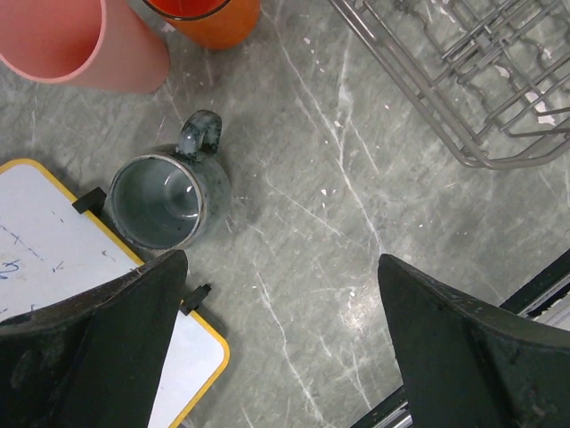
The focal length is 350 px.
- If I'm facing the camera, should I look to my right or left of the grey mug at <169, 200> to find the pink tumbler?
(A) left
(B) right
- (B)
- Relative to the dish rack at <482, 66>, is the camera's pointing error a leftward one?
(A) yes
(B) no
- (A)
- In the image, which direction should the grey mug at <169, 200> be nudged to increase its distance from the pink tumbler, right or left?
(A) left
(B) right
- (B)
